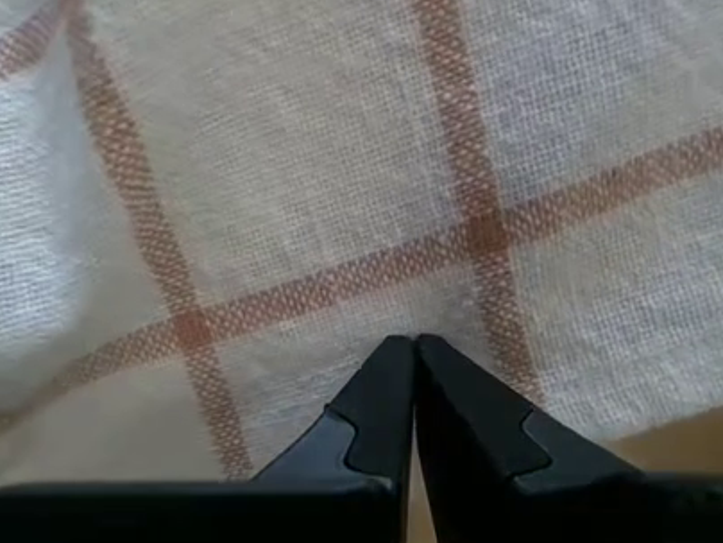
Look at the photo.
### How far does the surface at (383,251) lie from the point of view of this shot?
10.7 cm

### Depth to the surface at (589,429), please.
11.5 cm

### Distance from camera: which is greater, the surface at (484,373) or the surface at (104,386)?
The surface at (104,386)

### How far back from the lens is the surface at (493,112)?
9.9 cm

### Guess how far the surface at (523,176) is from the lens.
10.2 cm

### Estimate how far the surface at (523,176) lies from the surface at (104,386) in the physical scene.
9.2 cm

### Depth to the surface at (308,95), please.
10.0 cm

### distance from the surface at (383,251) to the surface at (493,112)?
3.1 cm

